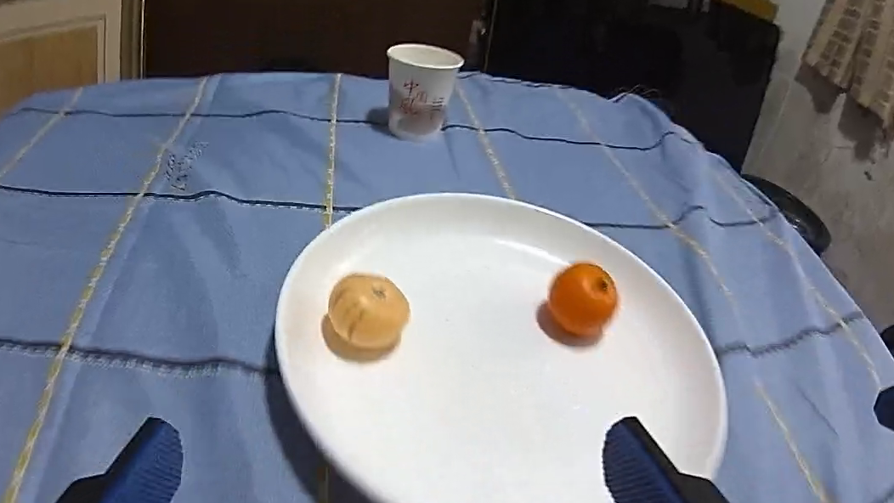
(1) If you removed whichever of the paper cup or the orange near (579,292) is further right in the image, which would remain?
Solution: the paper cup
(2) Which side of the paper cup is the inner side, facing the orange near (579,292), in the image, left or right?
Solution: right
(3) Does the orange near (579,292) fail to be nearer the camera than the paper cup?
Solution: no
